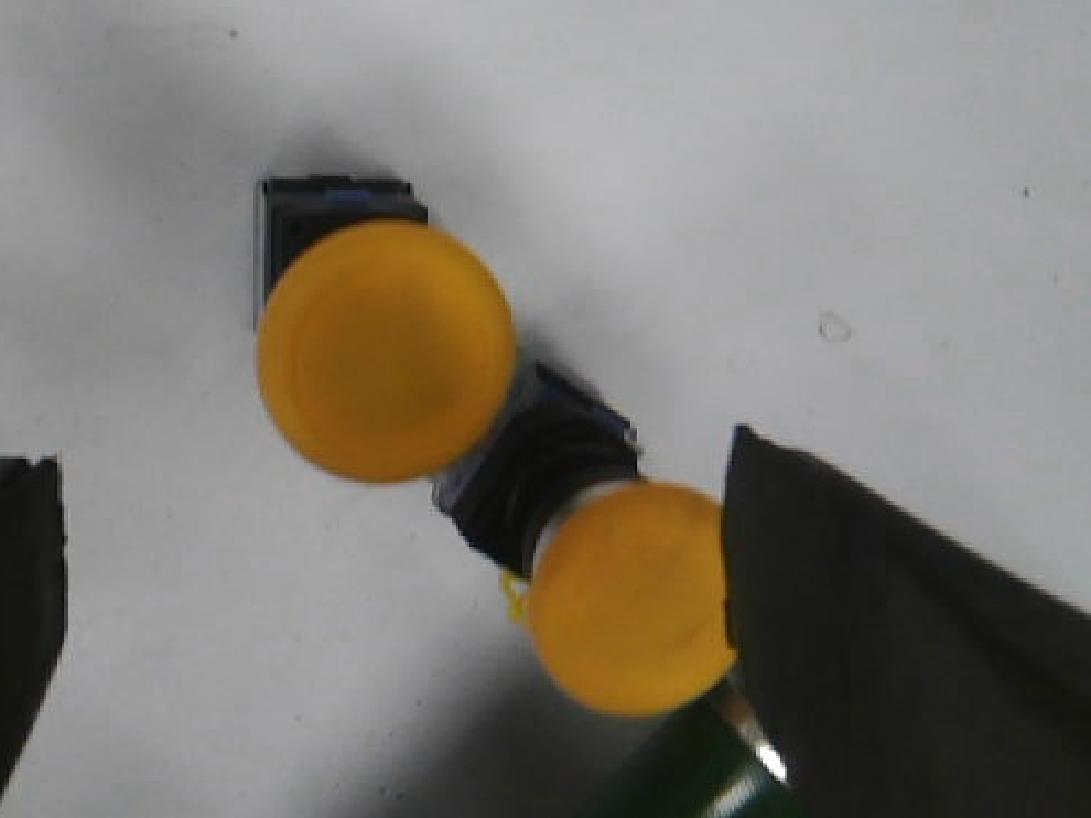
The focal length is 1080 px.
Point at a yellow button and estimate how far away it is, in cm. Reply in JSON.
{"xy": [384, 329], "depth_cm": 15.5}
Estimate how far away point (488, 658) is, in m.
0.254
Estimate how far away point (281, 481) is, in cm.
23.6
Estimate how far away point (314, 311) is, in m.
0.153
